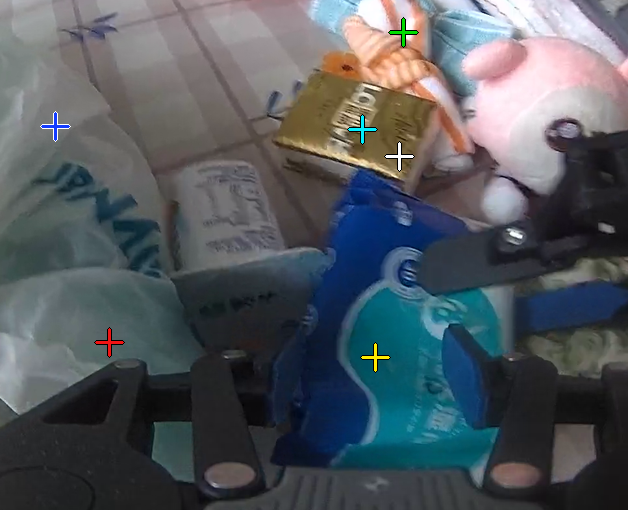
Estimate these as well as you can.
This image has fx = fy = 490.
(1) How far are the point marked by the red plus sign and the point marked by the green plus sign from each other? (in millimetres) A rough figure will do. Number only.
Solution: 261
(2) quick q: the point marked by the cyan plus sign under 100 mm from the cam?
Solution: no
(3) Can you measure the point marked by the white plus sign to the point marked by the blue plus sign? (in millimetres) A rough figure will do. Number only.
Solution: 158
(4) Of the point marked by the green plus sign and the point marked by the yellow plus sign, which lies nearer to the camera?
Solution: point marked by the yellow plus sign
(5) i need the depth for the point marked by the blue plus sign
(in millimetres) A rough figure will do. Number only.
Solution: 153
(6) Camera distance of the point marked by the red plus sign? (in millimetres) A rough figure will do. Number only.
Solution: 122
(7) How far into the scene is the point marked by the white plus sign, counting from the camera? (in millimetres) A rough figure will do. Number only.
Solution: 235
